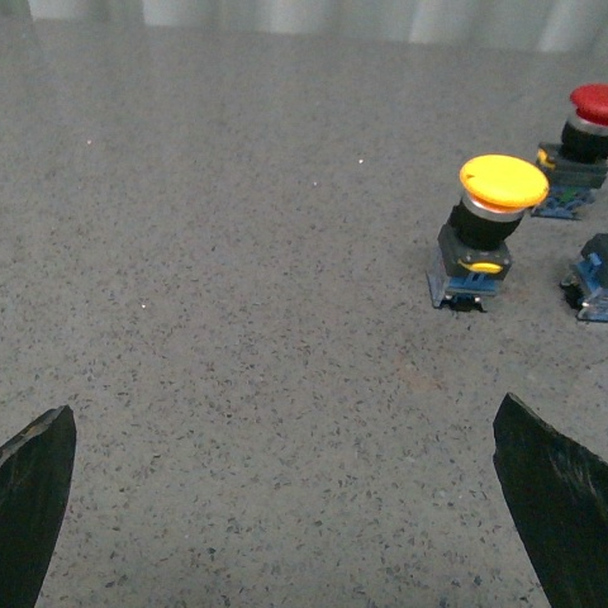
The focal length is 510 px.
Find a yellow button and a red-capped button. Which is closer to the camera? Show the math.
Yellow button: pixel (504, 183), depth ≈ 22.7 cm
Red-capped button: pixel (603, 104), depth ≈ 28.4 cm
Comparison: 22.7 < 28.4
Answer: yellow button
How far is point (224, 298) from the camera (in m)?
0.280
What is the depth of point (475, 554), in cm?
18.4
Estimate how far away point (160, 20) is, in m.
0.620
